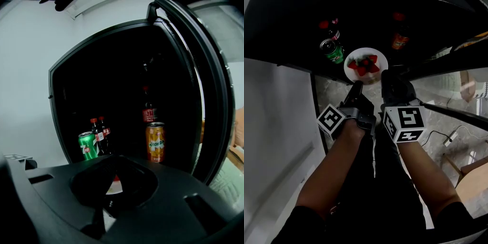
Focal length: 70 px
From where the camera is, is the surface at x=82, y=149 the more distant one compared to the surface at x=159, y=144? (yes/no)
yes
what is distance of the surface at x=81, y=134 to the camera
24.3 centimetres
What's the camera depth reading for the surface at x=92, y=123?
28.4 centimetres
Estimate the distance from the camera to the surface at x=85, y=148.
21.3 centimetres
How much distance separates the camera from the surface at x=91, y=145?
22.0 centimetres
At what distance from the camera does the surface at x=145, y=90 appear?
23.8 centimetres
